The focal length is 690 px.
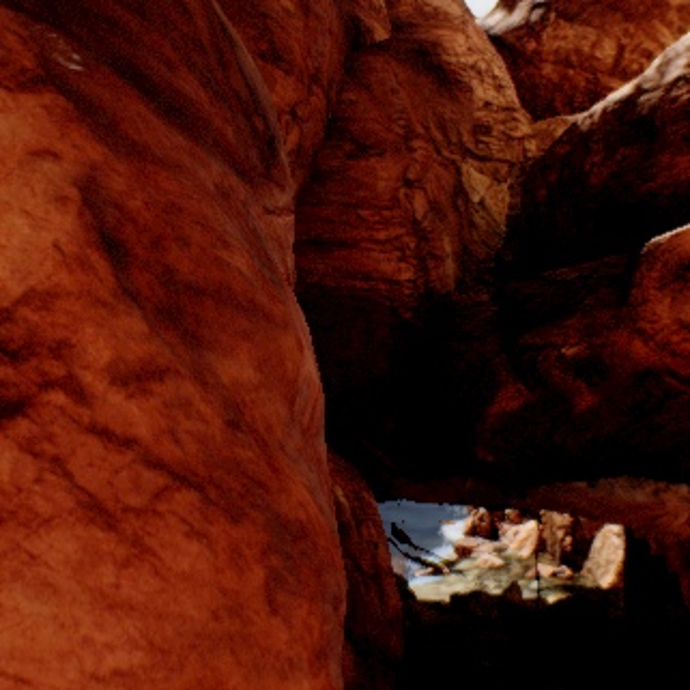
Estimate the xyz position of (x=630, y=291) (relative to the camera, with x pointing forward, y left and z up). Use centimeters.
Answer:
(1754, -655, 139)

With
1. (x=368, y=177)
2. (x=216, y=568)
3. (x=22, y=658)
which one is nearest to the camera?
(x=22, y=658)

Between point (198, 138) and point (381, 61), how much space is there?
1433cm

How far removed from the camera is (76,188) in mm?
7544

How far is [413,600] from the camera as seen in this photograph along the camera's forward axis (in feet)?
103

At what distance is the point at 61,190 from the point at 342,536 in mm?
12289

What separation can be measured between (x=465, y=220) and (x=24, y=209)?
19.8 meters

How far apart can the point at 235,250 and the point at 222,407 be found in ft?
7.24

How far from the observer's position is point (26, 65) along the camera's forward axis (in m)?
7.76

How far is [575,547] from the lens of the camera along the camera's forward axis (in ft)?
169

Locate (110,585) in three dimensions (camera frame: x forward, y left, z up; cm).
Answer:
(655, 226, -227)

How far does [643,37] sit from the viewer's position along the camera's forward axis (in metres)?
32.3

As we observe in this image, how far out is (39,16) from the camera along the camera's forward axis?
30.9ft

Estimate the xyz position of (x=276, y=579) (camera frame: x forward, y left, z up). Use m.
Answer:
(7.99, 0.84, -2.57)

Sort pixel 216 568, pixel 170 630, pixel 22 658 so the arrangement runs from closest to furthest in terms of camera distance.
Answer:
pixel 22 658, pixel 170 630, pixel 216 568

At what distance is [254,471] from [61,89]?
530cm

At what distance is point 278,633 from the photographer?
7.85 m

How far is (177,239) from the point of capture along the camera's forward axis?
851 cm

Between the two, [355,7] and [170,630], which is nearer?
[170,630]

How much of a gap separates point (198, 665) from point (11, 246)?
463 cm

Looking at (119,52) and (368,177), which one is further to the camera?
(368,177)

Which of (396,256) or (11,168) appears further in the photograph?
(396,256)

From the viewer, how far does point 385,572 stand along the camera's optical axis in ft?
58.7
